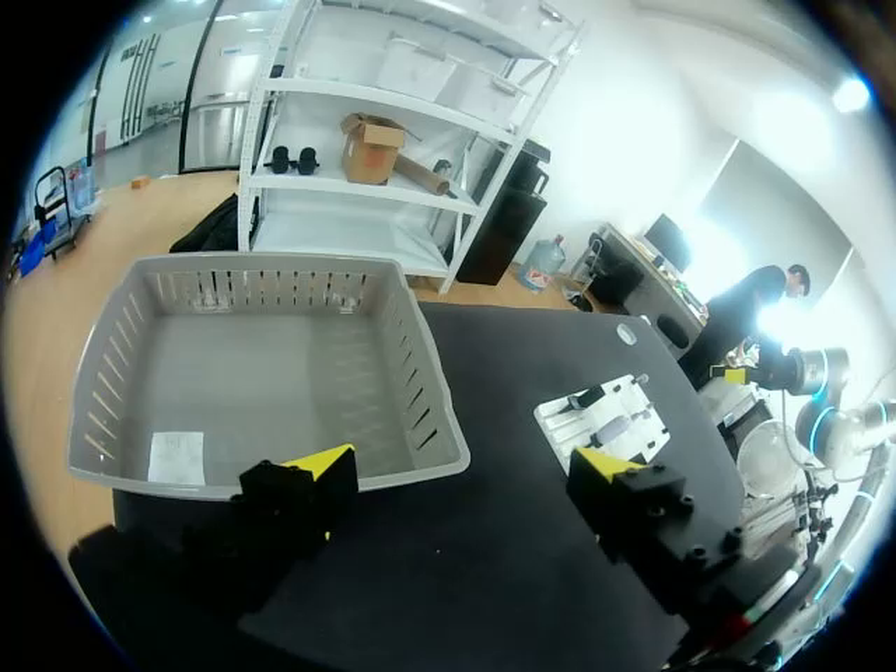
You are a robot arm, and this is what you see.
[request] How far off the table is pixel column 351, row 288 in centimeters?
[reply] It's 3.2cm up.
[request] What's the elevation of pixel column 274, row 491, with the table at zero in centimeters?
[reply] Its height is 17.1cm.
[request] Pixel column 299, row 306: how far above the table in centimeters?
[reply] It's 0.0cm up.
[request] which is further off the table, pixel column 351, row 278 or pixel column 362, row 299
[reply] It's pixel column 351, row 278.
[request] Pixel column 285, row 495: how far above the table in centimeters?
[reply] Its height is 17.2cm.
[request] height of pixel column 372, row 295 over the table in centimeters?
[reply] It's 2.6cm up.
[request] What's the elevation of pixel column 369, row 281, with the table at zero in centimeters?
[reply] Its height is 4.5cm.
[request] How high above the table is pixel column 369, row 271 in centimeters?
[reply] Its height is 5.8cm.
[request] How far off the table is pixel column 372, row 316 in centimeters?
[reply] It's 0.0cm up.
